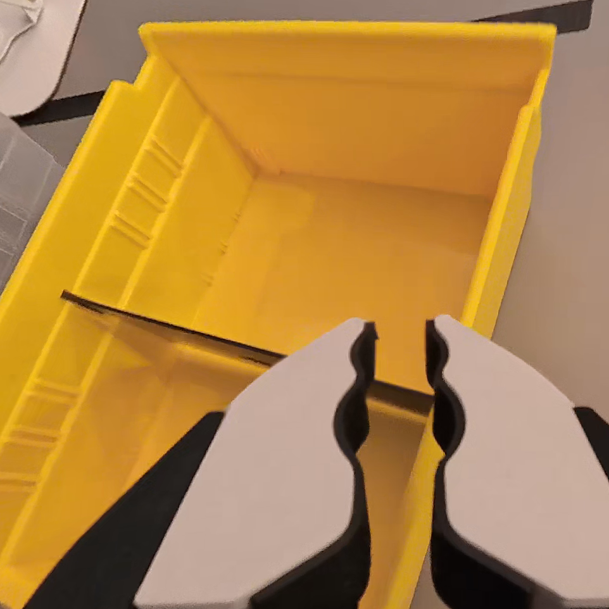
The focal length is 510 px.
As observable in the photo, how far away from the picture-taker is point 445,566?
0.07 meters

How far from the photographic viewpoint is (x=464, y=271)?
0.27 m

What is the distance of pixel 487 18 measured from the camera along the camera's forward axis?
33.5cm

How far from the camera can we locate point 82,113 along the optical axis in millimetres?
487

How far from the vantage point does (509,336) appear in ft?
0.82

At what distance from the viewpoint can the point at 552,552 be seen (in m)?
0.06

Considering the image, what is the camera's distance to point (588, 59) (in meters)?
0.29

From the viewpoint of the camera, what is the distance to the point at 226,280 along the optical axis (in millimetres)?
346

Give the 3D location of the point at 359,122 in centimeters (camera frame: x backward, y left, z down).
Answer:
(-27.7, -3.3, -9.3)

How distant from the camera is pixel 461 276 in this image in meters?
0.27
